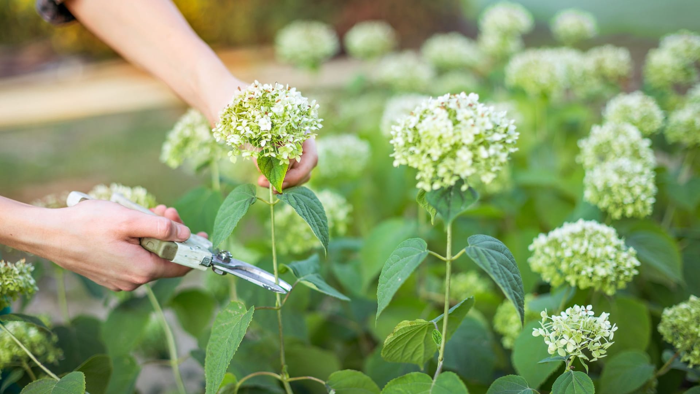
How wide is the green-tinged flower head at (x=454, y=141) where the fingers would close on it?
About 9.7 cm, judging by the image.
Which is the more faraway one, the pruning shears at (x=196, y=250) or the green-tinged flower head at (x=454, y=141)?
The more distant is the pruning shears.
